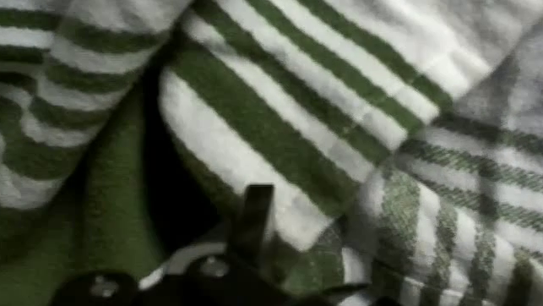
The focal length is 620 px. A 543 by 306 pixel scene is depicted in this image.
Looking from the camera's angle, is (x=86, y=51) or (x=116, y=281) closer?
(x=116, y=281)

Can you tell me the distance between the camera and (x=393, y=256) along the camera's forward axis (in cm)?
18.5

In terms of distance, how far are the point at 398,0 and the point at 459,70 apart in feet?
0.09

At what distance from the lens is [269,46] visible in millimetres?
170

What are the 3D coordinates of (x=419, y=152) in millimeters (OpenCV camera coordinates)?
(49, 0, 201)

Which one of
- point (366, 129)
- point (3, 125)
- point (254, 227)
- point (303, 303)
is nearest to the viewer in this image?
point (303, 303)

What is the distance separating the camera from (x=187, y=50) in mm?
177

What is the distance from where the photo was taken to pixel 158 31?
6.50 inches

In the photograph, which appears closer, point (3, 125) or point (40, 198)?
point (40, 198)

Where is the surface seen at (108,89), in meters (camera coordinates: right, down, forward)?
(-0.044, -0.017, 0.172)

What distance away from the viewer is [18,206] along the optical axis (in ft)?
0.64

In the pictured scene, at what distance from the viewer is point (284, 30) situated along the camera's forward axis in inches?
6.71

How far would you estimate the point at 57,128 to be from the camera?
0.589 feet

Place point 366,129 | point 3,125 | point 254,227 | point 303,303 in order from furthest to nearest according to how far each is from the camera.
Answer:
point 3,125
point 366,129
point 254,227
point 303,303

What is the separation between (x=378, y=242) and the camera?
0.18 meters

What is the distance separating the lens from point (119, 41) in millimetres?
164

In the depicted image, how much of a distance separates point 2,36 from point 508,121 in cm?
16.8

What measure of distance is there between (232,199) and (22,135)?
0.07 m

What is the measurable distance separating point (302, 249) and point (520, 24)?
8.6 cm

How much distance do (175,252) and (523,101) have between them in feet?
0.40

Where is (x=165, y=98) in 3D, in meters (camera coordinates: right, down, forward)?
(-0.030, -0.015, 0.178)

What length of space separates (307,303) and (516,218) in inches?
4.71

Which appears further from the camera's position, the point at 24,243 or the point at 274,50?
the point at 24,243
